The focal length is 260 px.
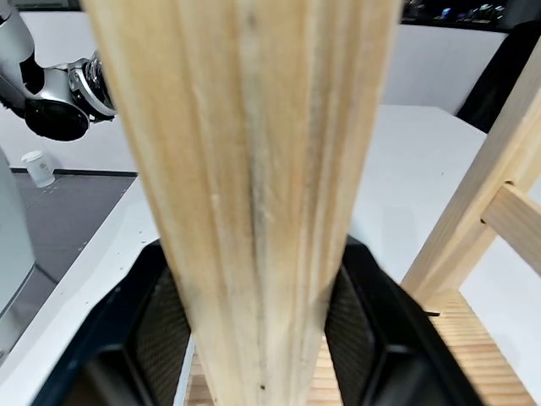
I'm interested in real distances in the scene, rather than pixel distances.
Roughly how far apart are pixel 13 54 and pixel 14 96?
49 mm

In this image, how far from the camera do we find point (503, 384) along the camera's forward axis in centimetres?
18.3

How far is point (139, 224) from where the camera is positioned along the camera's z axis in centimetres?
33.2

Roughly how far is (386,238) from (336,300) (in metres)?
0.287

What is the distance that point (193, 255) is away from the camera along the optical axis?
0.060 meters

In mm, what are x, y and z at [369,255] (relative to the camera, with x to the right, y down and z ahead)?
(29, 11, 71)

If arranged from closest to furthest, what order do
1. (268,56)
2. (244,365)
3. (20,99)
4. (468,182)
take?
(268,56)
(244,365)
(468,182)
(20,99)

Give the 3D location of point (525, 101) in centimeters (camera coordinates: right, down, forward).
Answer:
(14.2, -6.2, 13.6)

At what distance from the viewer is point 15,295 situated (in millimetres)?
219

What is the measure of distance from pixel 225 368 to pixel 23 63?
0.377m

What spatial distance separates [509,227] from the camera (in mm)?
150

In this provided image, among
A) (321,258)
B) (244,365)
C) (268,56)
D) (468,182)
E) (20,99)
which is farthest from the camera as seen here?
(20,99)

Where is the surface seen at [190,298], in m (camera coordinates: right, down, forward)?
(-0.020, 0.022, 0.070)

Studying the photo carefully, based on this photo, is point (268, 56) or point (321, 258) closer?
point (268, 56)

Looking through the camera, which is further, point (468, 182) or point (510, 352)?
point (510, 352)

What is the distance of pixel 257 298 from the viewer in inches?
2.60

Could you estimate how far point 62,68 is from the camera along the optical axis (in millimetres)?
317

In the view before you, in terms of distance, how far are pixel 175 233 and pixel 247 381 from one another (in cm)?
6.2

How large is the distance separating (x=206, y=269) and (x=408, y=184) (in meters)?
0.452

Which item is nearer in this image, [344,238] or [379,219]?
[344,238]

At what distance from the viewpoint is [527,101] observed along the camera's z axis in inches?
5.32

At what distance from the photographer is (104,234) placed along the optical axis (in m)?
0.317

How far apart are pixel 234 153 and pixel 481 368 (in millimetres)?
255
